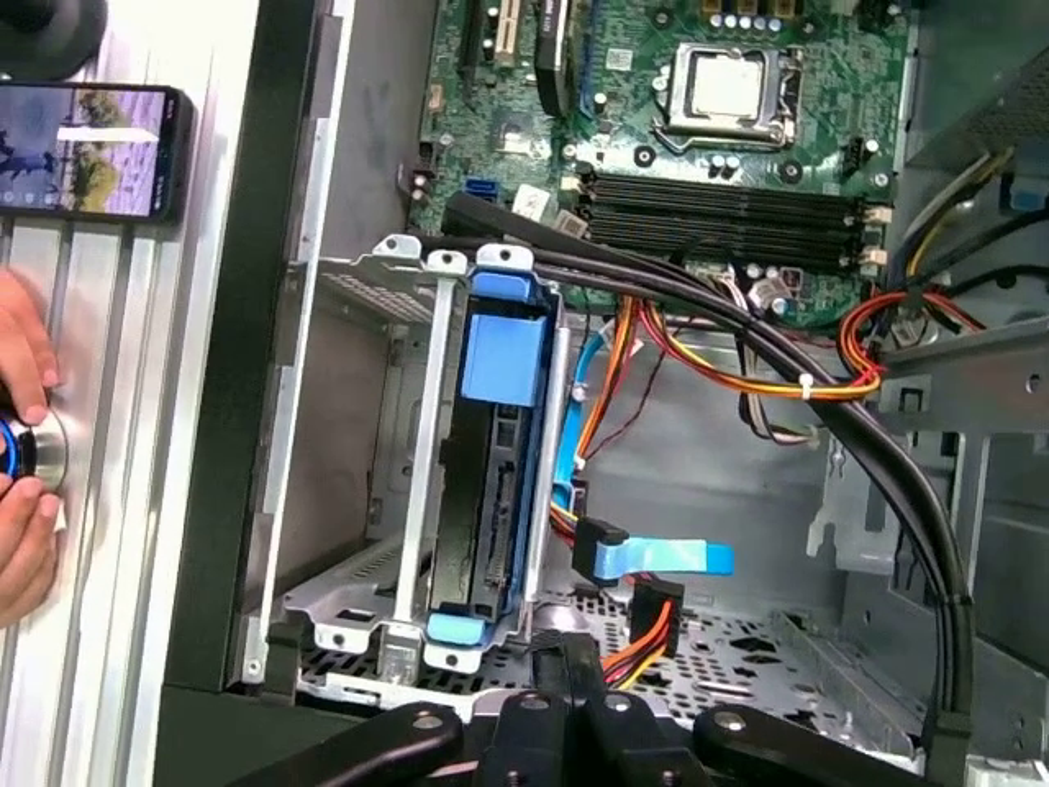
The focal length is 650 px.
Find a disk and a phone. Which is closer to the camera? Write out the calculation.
Disk: pixel (494, 476), depth ≈ 20.2 cm
Phone: pixel (90, 151), depth ≈ 37.4 cm
Depths: 20.2 < 37.4
Closer: disk
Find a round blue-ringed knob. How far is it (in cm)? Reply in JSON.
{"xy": [25, 451], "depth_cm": 36.3}
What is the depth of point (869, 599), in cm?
29.8
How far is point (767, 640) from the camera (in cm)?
30.3
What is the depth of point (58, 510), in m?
0.38
